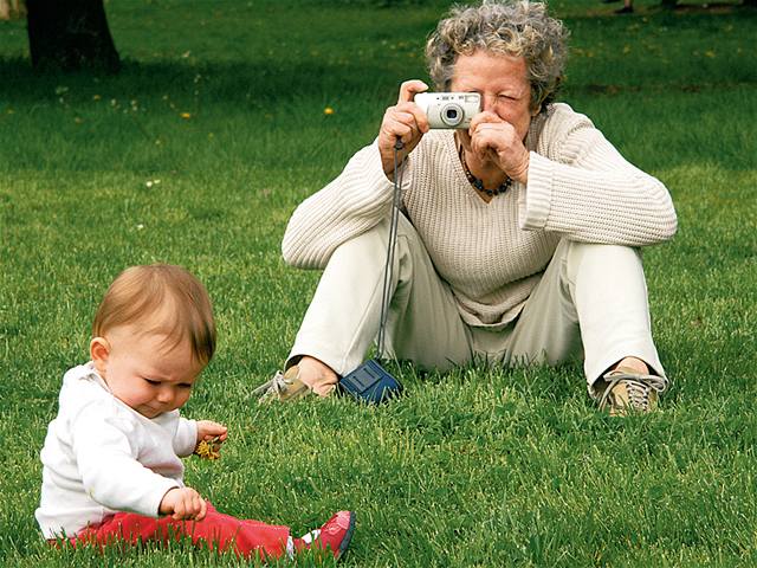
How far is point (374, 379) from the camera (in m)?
4.15
